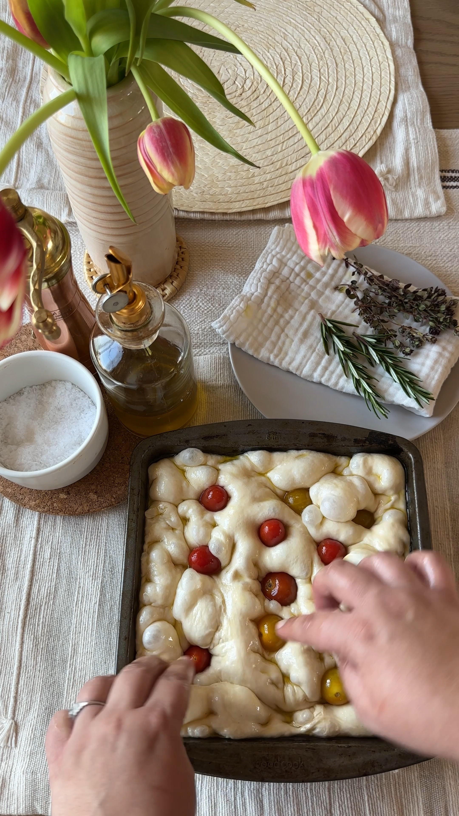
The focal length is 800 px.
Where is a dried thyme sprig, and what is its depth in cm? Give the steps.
Location: (405, 304)
Edge pixels: (345, 266), (458, 329)
Span in pixels = √((458 - 345)² + (329 - 266)²) = 129 px
Actual span ≈ 11.0 cm
Depth = focal length · actual span / span in pixels = 800 · 11.0 / 129 = 68.2 cm
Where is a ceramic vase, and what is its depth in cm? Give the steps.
Location: (98, 189)
Edge pixels: (51, 68), (153, 285)
Span in pixels = √((153 - 51)² + (285 - 68)²) = 240 px
Actual span ≈ 18.7 cm
Depth = focal length · actual span / span in pixels = 800 · 18.7 / 240 = 62.3 cm
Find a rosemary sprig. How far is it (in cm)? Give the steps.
Location: (351, 362)
Edge pixels: (322, 314), (385, 418)
Span in pixels = √((385 - 322)² + (418 - 314)²) = 122 px
Actual span ≈ 10.3 cm
Depth = focal length · actual span / span in pixels = 800 · 10.3 / 122 = 67.5 cm
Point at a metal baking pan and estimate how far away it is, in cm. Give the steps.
Location: (271, 439)
Edge pixels: (256, 419), (288, 779)
Span in pixels = √((288 - 256)² + (779 - 419)²) = 361 px
Actual span ≈ 25.4 cm
Depth = focal length · actual span / span in pixels = 800 · 25.4 / 361 = 56.3 cm
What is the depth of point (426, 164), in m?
0.804
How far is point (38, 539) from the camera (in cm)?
66.1
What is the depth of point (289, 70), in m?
0.824
